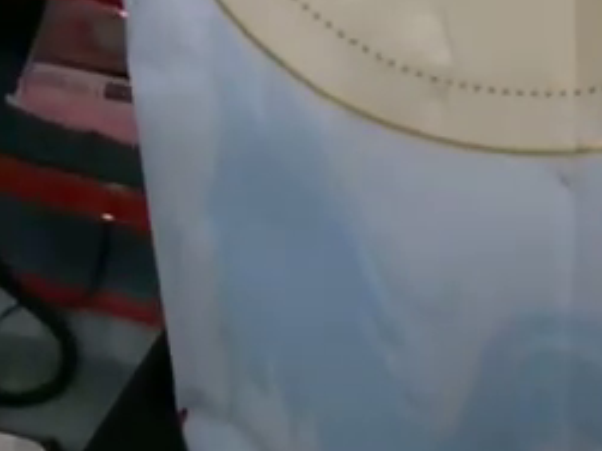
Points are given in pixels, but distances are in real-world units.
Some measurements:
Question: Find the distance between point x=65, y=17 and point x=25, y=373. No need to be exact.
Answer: 63 cm.

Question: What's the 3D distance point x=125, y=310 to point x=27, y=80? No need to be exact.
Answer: 51 cm.

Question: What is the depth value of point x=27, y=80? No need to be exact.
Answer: 74 cm.

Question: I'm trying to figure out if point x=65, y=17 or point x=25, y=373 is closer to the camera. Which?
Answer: Point x=65, y=17.

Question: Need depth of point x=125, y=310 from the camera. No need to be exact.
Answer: 119 cm.

